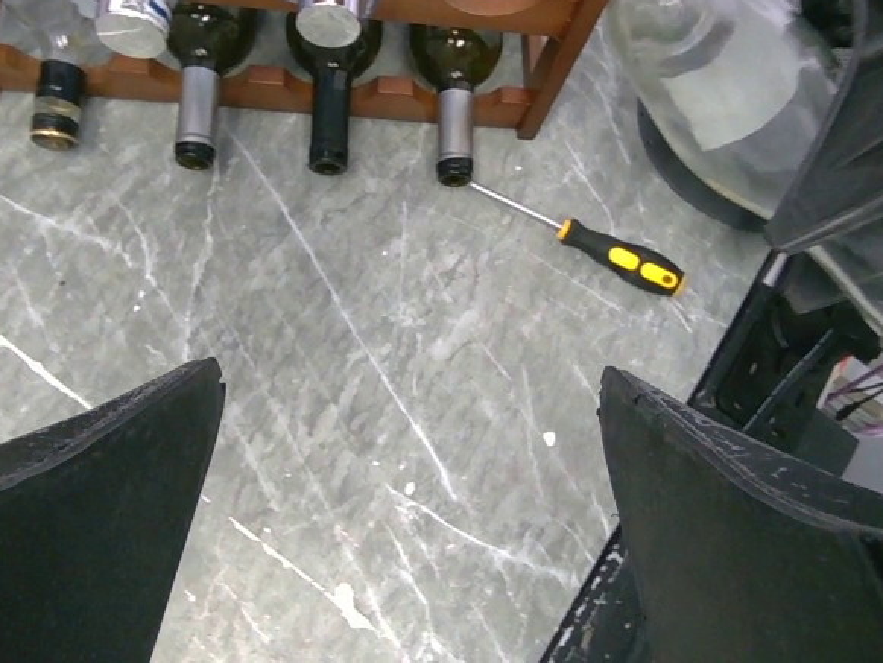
### To widen the gripper's gap from the dark green labelled bottle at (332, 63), is a move to the left or to the right needed?
right

### Answer left or right: which side of the hand is the silver cap at (327, 20) on in the photo?
left

